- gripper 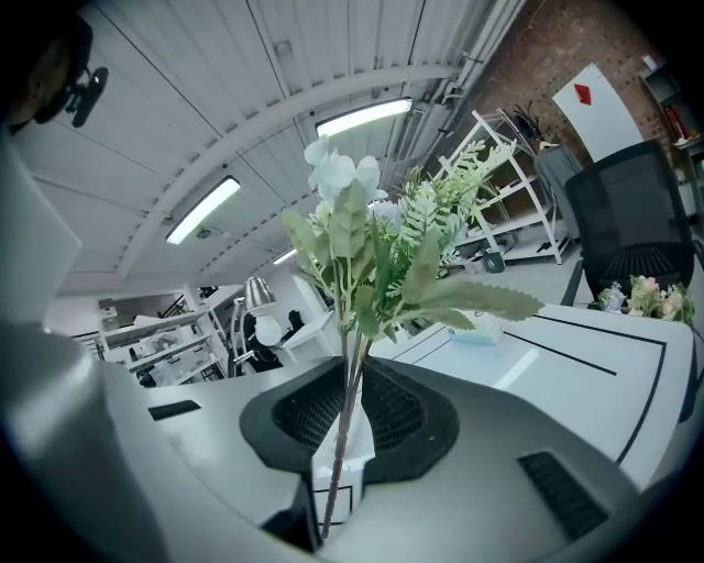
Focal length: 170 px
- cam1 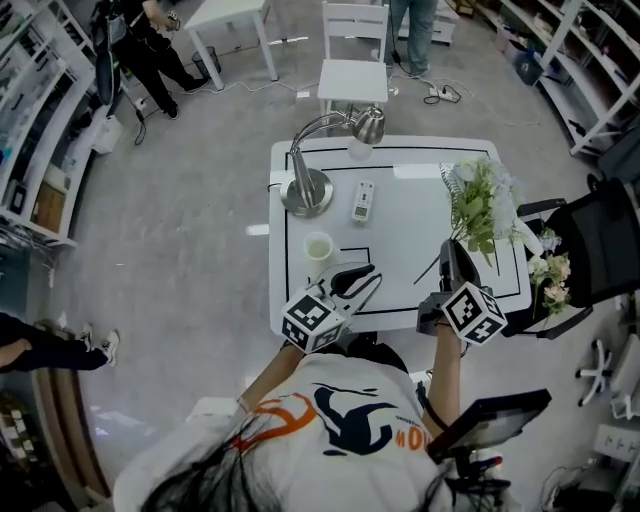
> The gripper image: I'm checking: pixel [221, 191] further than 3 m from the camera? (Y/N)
N.
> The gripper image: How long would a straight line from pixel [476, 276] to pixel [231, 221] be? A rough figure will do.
Around 4.3 m.
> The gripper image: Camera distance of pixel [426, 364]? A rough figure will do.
Around 0.4 m.
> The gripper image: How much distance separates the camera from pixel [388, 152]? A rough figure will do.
Around 2.8 m.
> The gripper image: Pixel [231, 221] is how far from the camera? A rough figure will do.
Around 2.4 m.
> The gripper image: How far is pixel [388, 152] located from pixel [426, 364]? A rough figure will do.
Around 3.6 m.
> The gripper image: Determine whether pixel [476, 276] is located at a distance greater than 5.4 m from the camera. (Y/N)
N.
